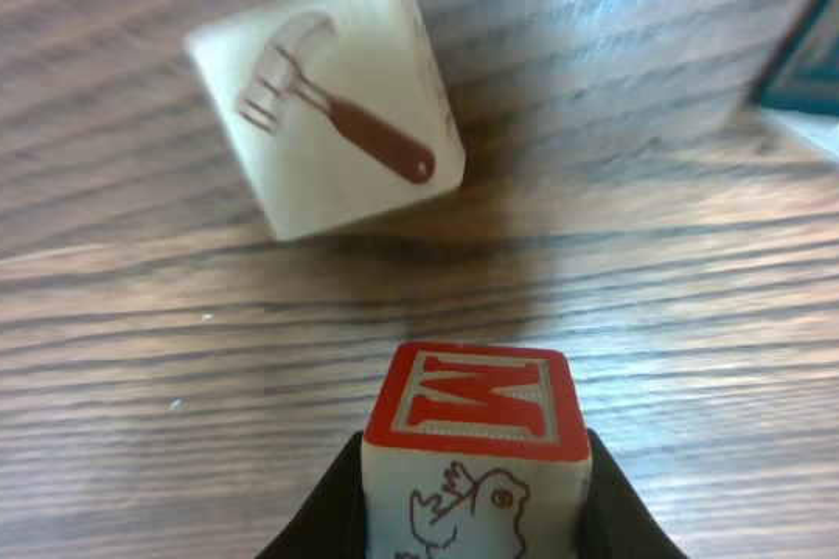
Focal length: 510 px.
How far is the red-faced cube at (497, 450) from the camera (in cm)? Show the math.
Physical size: about 3.1 cm
Opposite edges: (362, 450), (589, 450)
Apparent size = 589 - 362 = 227 px
Distance = focal length * physical size / apparent size = 510 * 3.1 / 227 = 7.0 cm
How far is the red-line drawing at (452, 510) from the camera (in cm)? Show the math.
Physical size: about 1.6 cm
Opposite edges: (409, 510), (524, 510)
Apparent size = 524 - 409 = 115 px
Distance = focal length * physical size / apparent size = 510 * 1.6 / 115 = 7.1 cm
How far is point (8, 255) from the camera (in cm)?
11.1
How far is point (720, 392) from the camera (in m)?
0.120
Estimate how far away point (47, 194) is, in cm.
10.5
